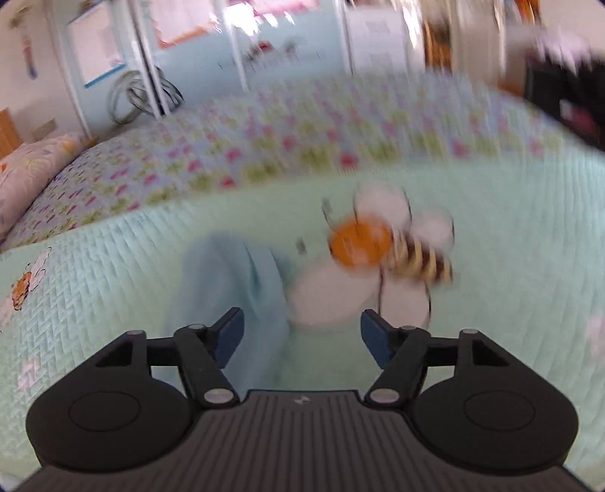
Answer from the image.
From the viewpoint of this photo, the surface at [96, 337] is 7.7 in away.
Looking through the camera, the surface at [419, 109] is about 17.9 in away.
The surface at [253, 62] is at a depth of 60.1 in.
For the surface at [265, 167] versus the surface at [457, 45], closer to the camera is the surface at [265, 167].
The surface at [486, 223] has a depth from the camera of 8.4 in.
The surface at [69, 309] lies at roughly 9.0 in from the camera.
